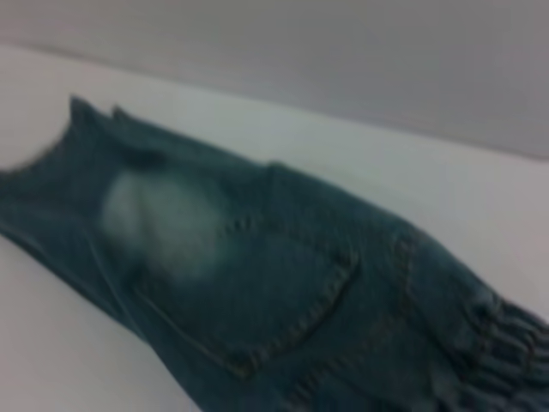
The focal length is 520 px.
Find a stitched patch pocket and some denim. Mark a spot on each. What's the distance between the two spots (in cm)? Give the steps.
Stitched patch pocket: at (254, 289), depth ≈ 36.7 cm
Denim: at (279, 292), depth ≈ 36.0 cm
Offset in the image plane ≈ 1.8 cm
Depth offset = 36.7 - 36.0 = 0.7 cm
Distance = sqrt(offset in the image plane^2 + depth offset^2) = sqrt(1.8^2 + 0.7^2) = 1.9 cm
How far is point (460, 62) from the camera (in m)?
0.35
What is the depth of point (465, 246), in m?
0.35
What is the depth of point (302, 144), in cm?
46.2
